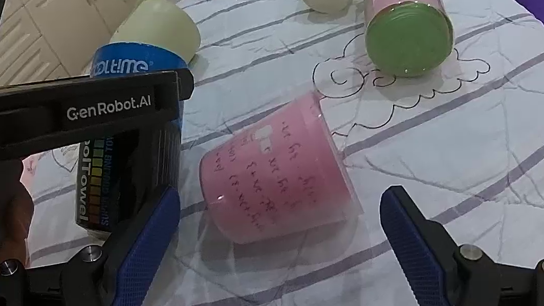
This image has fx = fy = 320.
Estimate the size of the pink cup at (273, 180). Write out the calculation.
Actual span ≈ 5.7 cm
Opposite edges: (252, 124), (293, 233)
Span in the image = √((293 - 252)² + (233 - 124)²) = 116 px
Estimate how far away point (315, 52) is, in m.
0.273
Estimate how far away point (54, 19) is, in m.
1.448
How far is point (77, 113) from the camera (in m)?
0.082
